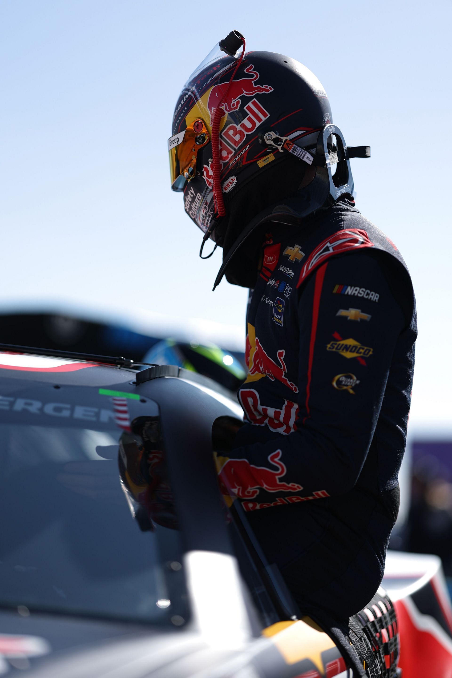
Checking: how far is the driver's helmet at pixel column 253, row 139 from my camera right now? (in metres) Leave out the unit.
1.70
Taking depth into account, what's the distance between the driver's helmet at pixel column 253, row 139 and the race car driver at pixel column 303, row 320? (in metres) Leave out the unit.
0.42
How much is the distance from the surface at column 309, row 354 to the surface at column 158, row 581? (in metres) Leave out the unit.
0.40
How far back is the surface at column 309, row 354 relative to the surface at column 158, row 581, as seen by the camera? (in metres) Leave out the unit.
0.19
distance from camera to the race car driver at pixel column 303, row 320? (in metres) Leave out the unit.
1.44
